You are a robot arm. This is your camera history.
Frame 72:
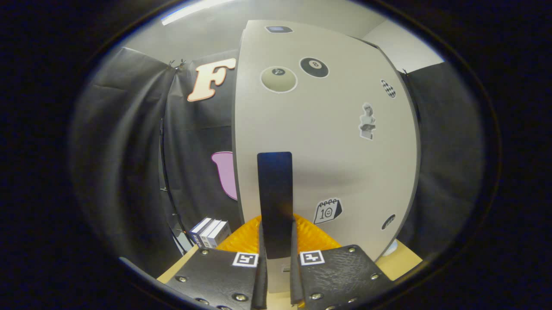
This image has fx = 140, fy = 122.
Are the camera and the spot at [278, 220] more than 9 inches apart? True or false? false
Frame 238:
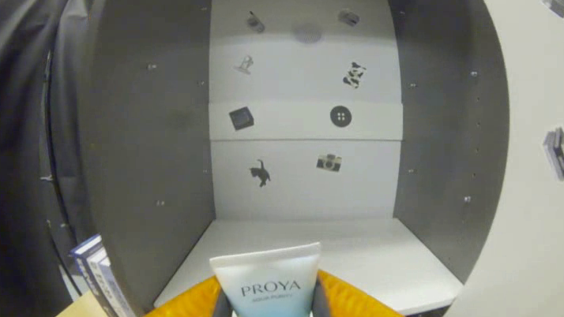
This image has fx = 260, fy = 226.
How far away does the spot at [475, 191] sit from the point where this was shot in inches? 3.6
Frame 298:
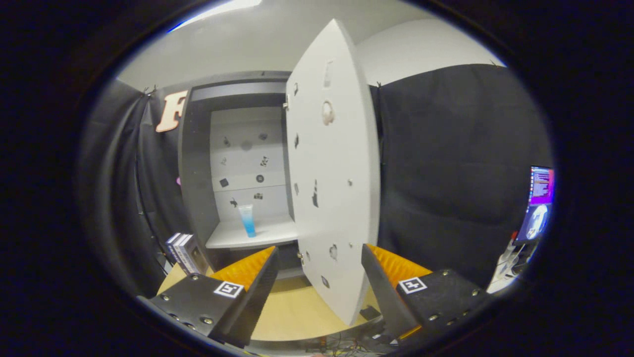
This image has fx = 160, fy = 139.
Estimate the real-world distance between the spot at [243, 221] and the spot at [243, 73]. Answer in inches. 11.5
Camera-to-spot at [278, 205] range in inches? 11.7
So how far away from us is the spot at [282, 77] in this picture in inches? 7.7
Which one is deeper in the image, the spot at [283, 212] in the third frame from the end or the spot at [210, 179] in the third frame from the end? spot at [210, 179] in the third frame from the end
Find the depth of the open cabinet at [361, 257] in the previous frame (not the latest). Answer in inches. 4.9
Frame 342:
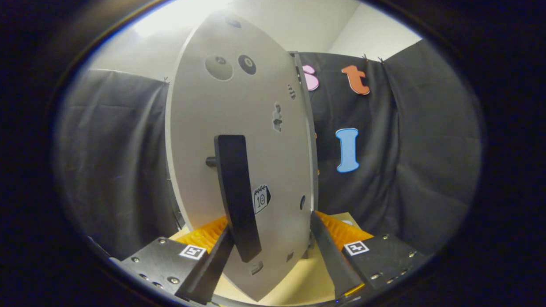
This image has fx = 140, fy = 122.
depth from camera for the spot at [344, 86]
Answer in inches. 27.6
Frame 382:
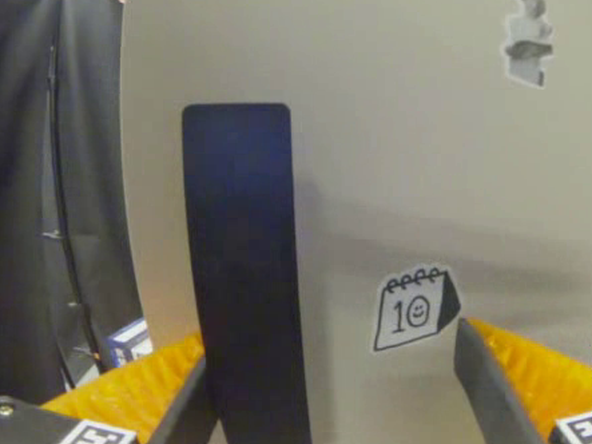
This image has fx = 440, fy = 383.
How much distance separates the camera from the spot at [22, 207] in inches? 27.6
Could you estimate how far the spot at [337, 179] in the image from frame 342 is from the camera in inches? 30.5
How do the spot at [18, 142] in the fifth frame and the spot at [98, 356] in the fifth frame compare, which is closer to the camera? spot at [18, 142] in the fifth frame
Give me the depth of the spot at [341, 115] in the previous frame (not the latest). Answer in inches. 28.6
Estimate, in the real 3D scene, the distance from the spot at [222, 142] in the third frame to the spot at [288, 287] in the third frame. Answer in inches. 12.6
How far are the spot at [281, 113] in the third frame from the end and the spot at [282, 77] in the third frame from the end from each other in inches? 3.9
